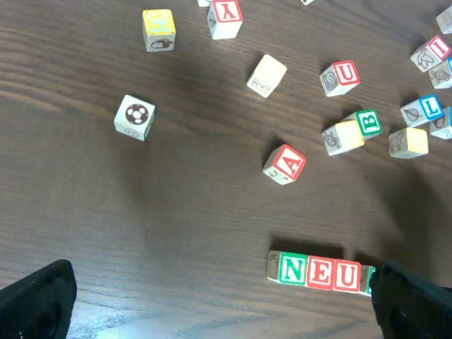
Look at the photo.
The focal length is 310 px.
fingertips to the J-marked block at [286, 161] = 236 millimetres
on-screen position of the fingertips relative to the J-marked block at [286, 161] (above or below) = Below
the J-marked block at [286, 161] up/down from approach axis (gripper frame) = Down 59 millimetres
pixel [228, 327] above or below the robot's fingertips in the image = Below
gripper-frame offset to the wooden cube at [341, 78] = Right 141 millimetres, up 12 millimetres, forward 296 millimetres
